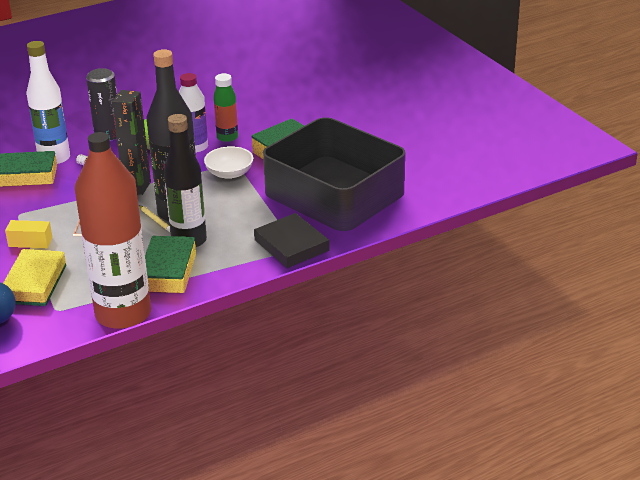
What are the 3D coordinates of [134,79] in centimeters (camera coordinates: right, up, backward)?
(-38.9, 33.6, -252.2)

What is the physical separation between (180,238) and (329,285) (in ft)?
3.350

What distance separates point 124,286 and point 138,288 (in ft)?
0.086

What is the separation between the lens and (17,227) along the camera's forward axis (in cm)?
201.3

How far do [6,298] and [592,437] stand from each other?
4.232 ft

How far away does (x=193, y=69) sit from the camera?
100.60 inches

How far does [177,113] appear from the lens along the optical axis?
1.972m

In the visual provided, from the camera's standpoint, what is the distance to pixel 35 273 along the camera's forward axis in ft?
6.275

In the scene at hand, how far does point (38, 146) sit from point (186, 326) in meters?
0.744

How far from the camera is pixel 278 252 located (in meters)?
1.966

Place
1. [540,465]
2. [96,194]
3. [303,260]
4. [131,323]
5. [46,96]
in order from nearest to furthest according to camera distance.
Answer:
1. [96,194]
2. [131,323]
3. [303,260]
4. [46,96]
5. [540,465]

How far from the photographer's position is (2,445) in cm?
252.3

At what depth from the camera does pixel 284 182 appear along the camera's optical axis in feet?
6.847

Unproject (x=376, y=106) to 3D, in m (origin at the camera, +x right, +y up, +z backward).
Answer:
(0.113, 0.267, -2.406)

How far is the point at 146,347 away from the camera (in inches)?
109.35

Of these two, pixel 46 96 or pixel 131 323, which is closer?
pixel 131 323

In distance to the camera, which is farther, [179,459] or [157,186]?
[179,459]
